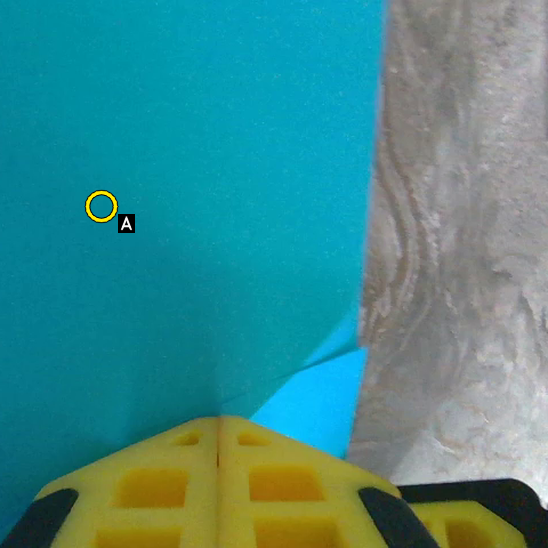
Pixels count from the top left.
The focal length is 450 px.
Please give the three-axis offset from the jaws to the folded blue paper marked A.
left by 0.7 inches, up by 2.0 inches, back by 0.1 inches
